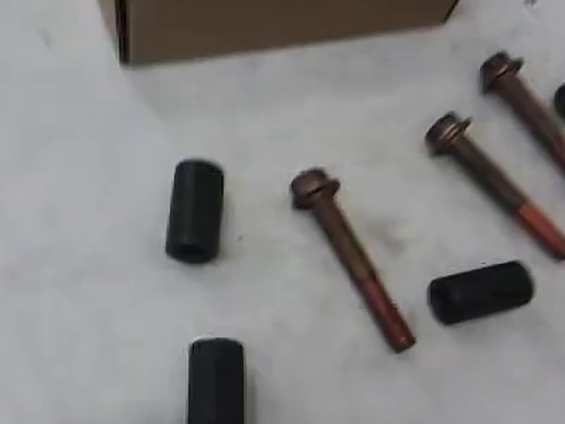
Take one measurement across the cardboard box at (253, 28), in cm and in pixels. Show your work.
True size ≈ 12.7 cm
Edge pixels: (109, 28), (402, 28)
Apparent size = 402 - 109 = 293 px
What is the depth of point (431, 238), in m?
0.269
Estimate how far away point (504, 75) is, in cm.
30.0
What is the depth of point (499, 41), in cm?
32.5
